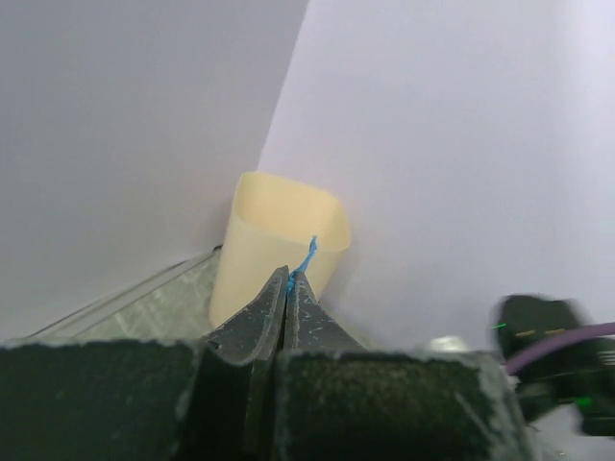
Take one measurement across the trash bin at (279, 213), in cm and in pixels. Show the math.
Actual size ≈ 18.3 cm
Edges: (223, 246), (333, 271)
Apparent size = √((333 − 223)² + (271 − 246)²) = 113 px
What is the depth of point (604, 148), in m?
0.571
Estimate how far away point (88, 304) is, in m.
0.666
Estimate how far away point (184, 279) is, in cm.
79.9
